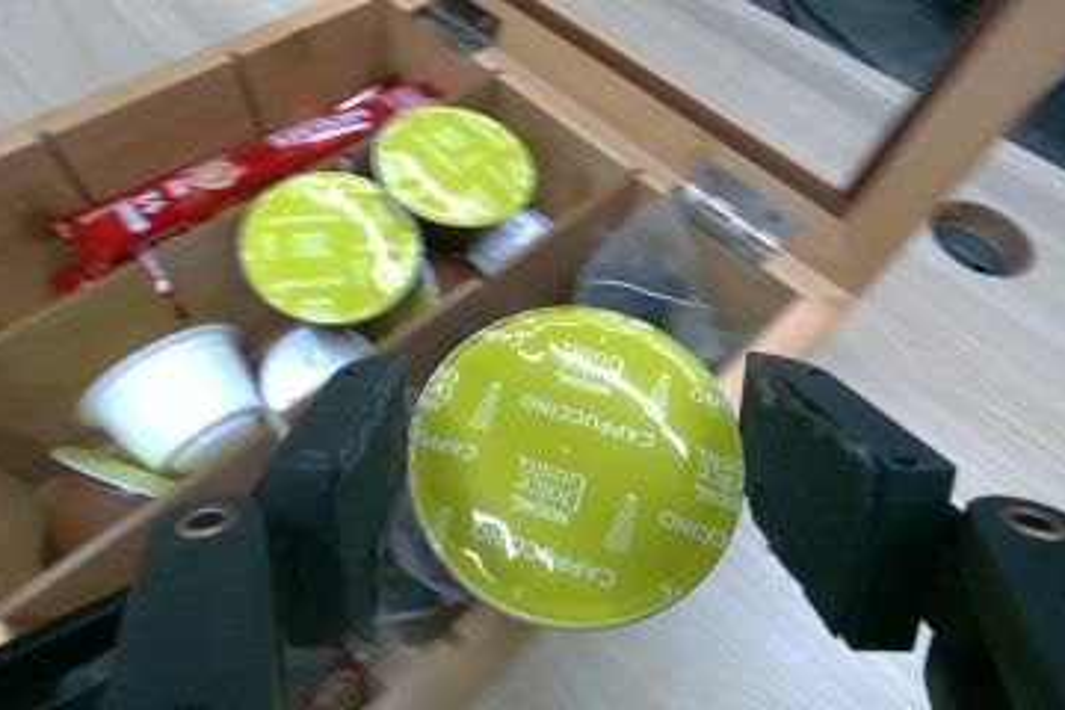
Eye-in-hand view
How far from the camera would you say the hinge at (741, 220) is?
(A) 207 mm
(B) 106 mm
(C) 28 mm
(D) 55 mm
(A)
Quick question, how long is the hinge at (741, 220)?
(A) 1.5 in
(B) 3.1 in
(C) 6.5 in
(A)
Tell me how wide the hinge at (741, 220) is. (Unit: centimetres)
2.1 cm
